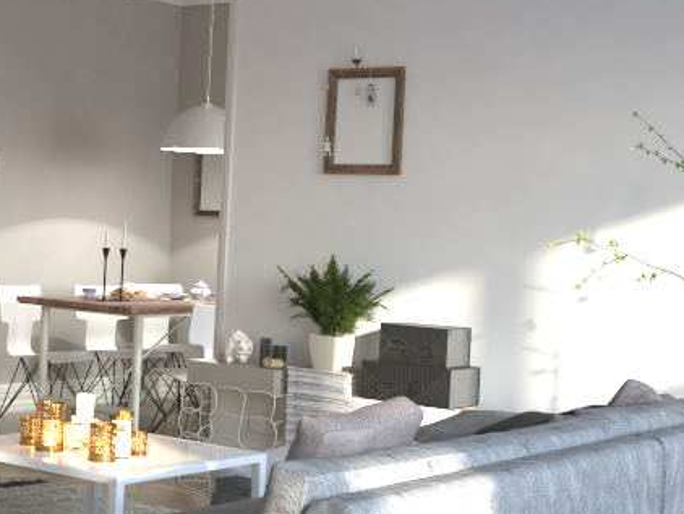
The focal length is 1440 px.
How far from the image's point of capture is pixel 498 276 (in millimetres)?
5986

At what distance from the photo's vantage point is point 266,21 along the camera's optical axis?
21.8 ft

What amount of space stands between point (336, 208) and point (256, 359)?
2.67 feet

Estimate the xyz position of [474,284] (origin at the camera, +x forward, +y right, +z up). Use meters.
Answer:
(6.05, 0.54, -0.11)

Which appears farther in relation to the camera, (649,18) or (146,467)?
(649,18)

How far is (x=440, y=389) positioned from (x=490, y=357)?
0.29 meters

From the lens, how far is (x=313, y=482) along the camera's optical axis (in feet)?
9.01

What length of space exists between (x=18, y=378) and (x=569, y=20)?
435 centimetres

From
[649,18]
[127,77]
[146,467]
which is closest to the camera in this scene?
[146,467]

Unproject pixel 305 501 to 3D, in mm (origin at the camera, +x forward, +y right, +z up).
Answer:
(2739, -71, -462)

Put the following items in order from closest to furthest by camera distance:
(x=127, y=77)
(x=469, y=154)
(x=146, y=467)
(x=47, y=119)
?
(x=146, y=467), (x=469, y=154), (x=47, y=119), (x=127, y=77)

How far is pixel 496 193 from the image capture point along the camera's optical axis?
5992 mm

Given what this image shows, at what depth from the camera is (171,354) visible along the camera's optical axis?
9.73m

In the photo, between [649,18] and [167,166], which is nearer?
[649,18]

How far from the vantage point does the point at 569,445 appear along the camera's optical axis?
143 inches

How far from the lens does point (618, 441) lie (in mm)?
3761

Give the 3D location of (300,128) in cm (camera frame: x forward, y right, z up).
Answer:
(654, -19, 58)

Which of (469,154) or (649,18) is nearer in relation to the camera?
(649,18)

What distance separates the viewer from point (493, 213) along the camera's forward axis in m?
6.00

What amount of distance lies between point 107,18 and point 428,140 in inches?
143

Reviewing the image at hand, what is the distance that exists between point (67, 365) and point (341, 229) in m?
3.19

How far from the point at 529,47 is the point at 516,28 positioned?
103 millimetres

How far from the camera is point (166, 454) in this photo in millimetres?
4264
